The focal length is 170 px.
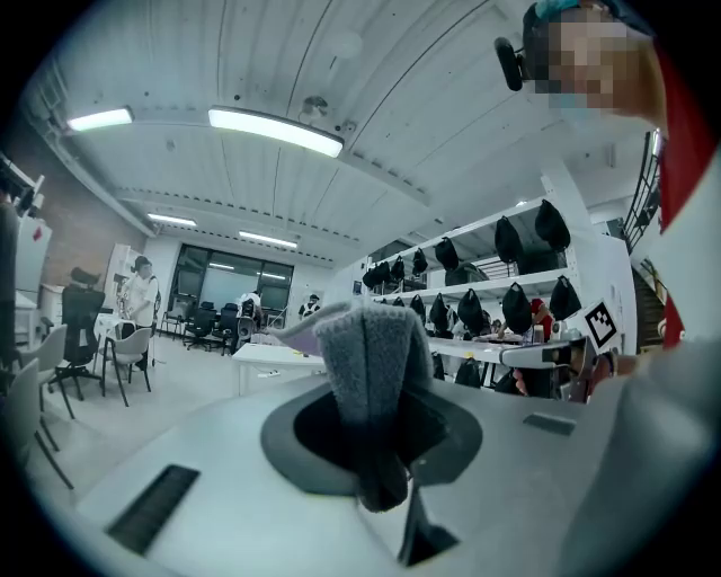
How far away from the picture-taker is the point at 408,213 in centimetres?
257.9

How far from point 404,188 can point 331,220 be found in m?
1.573

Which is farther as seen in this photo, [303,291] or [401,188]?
[303,291]

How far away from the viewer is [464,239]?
1.224 meters

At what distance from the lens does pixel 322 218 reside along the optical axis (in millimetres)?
2967

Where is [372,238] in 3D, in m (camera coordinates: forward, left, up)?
(3.555, -0.186, 1.039)

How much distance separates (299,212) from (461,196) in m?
2.633

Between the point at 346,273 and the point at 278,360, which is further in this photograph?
the point at 346,273

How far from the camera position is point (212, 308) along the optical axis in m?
3.317

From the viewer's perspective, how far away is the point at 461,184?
179.6cm

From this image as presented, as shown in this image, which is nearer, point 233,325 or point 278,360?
point 278,360

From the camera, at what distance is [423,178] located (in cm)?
184.3

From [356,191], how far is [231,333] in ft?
12.959

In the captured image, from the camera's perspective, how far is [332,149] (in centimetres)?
120.1

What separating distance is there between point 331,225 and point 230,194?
1.940 m

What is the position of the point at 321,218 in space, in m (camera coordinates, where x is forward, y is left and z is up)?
(2.969, 0.781, 1.275)

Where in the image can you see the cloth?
[370,372]

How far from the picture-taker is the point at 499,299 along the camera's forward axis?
127.9 centimetres
